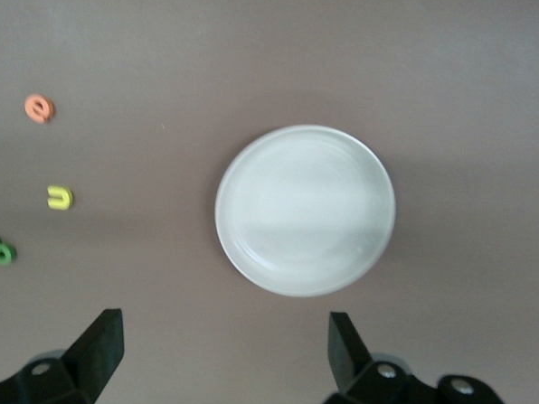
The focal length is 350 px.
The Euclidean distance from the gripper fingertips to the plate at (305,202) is 253 mm.
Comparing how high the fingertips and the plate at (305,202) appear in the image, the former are lower.
